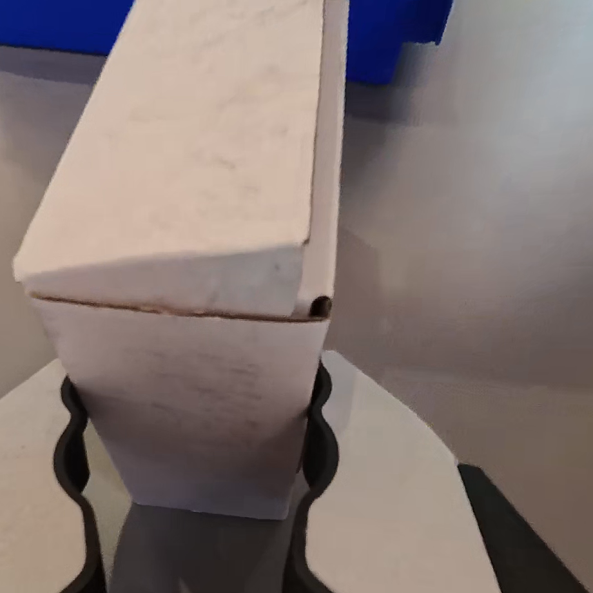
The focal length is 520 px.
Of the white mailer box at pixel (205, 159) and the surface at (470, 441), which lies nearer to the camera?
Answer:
Going with the white mailer box at pixel (205, 159).
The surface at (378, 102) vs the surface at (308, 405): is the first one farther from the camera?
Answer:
yes
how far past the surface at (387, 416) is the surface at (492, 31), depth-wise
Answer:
Something like 275 mm.
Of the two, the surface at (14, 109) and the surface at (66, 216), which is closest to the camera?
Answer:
The surface at (66, 216) sits closer.
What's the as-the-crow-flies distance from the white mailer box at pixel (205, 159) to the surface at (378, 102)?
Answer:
That's roughly 248 mm.
